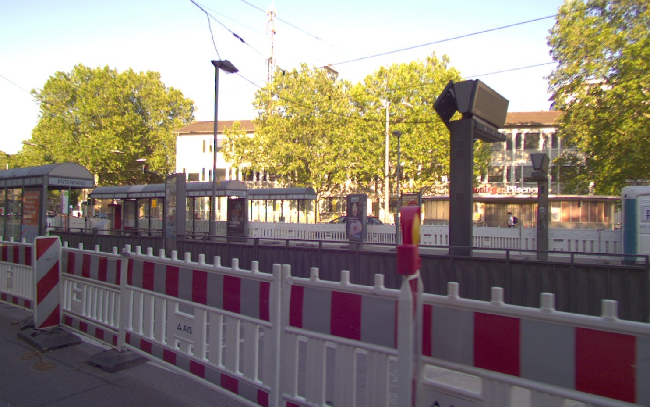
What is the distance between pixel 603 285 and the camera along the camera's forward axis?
17.8 ft

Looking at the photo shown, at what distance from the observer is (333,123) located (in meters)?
42.3

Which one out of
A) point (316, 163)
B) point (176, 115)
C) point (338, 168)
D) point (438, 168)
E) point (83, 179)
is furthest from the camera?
point (176, 115)

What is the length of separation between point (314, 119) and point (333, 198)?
15.0 m

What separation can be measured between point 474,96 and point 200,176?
53784mm

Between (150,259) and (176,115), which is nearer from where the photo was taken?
(150,259)

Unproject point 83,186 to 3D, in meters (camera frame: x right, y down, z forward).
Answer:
(-7.98, -0.54, 13.71)

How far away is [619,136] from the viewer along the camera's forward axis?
101ft

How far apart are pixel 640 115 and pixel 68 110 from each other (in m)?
63.8

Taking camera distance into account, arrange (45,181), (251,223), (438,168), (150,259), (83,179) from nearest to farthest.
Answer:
(150,259) < (45,181) < (83,179) < (251,223) < (438,168)

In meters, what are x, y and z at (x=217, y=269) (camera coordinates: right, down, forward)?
(-2.15, 1.28, 8.58)

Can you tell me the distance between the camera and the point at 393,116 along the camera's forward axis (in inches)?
1927

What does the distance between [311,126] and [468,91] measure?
115 feet

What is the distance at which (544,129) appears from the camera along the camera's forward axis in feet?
171

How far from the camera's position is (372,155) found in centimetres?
4422

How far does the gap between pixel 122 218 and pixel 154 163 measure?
38.3 m

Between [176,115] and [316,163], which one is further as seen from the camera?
[176,115]

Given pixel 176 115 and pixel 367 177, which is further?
pixel 176 115

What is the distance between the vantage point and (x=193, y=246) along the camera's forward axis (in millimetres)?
8977

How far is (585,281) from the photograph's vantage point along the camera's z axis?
17.9 feet

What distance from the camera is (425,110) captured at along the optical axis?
1650 inches

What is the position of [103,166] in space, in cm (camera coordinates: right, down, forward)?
(-3054, -496, 5753)

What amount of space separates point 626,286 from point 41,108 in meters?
63.6
